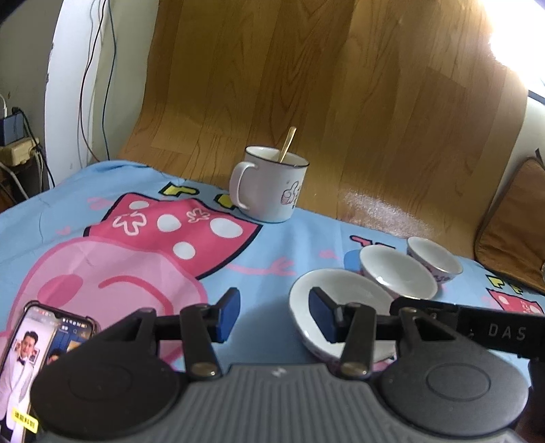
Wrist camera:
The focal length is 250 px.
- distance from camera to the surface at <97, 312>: 14.8 cm
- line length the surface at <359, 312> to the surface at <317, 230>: 27.1 cm
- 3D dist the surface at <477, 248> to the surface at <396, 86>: 39.1 cm
